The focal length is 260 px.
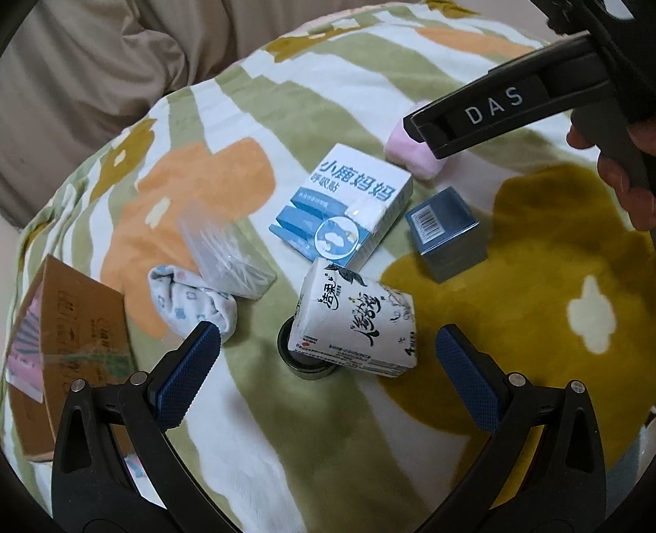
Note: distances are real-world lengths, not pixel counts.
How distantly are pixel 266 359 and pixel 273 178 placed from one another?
15.4 cm

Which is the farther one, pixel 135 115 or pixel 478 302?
pixel 135 115

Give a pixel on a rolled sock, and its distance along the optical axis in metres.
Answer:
[192,301], 0.148 metres

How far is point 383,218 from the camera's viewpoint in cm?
15.7

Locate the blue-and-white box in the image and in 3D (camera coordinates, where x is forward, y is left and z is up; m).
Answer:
(345,206), at (0.161, -0.012, 0.039)

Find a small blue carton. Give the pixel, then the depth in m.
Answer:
(447, 231), 0.125 m

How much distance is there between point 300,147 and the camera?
0.222 meters

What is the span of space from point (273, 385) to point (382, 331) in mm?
77

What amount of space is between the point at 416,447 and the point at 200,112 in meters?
0.565

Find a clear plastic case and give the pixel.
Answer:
(225,256)

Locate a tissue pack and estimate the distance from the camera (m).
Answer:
(354, 326), 0.111 m

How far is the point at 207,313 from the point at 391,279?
118 mm

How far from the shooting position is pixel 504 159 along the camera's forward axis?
164 millimetres

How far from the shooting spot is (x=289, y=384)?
14.1 centimetres

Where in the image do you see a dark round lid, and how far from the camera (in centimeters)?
[302, 364], 13.1 centimeters

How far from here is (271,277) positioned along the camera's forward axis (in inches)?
6.78

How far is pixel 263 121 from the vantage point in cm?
26.1

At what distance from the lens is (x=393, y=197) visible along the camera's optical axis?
15.6cm

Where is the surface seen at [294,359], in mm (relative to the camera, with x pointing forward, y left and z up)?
(132, 18, -51)

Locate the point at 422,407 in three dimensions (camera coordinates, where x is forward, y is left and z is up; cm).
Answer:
(11.8, -5.2, -7.8)

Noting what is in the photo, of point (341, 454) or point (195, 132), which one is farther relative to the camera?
point (195, 132)

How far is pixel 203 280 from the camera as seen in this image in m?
0.152
